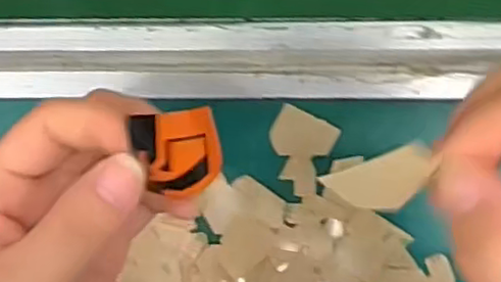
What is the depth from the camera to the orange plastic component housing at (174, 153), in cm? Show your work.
Opposite edges: (131, 149), (221, 149)
Actual size parallel to the image plane ≈ 2.6 cm
Size in pixels = 221 - 131 = 90 px
Focal length ≈ 680 px
Distance from the camera = focal length · actual size / size in pixels = 680 · 2.6 / 90 = 19.6 cm
